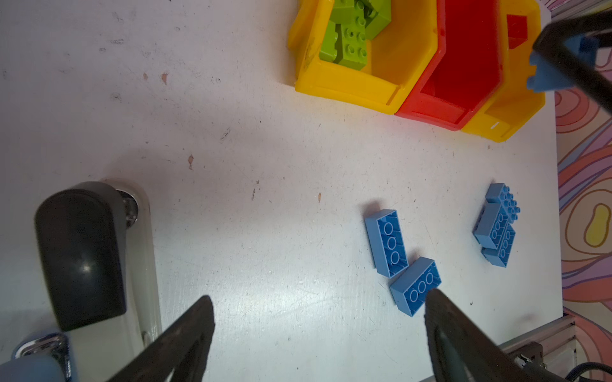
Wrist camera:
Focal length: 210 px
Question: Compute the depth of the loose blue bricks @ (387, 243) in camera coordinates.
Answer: roughly 23.5 cm

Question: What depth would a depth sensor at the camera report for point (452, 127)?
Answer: roughly 28.1 cm

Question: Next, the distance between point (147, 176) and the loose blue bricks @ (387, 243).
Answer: roughly 23.0 cm

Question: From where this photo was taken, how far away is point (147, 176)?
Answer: roughly 16.2 cm

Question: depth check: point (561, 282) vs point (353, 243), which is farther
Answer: point (561, 282)

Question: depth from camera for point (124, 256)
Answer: roughly 11.8 cm

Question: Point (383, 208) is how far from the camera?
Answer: roughly 26.5 cm

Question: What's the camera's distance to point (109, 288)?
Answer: roughly 10.8 cm

